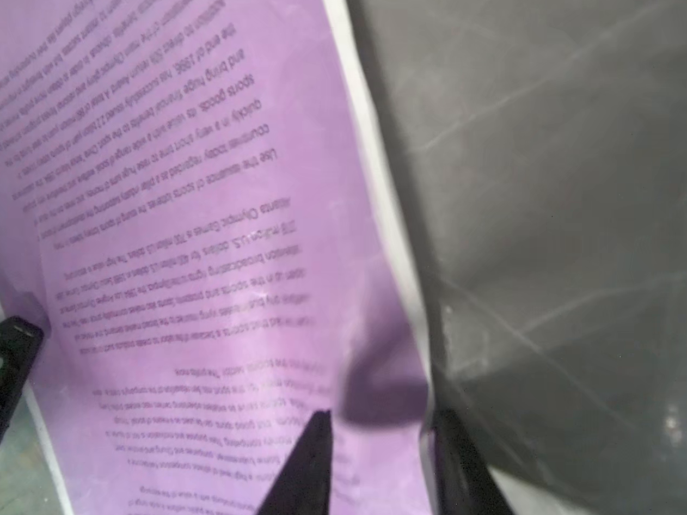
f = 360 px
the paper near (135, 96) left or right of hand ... left
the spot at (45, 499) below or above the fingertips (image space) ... below
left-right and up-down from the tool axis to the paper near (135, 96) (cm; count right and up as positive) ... (-7.5, 7.0)
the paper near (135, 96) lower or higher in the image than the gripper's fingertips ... higher
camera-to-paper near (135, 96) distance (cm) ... 11.4
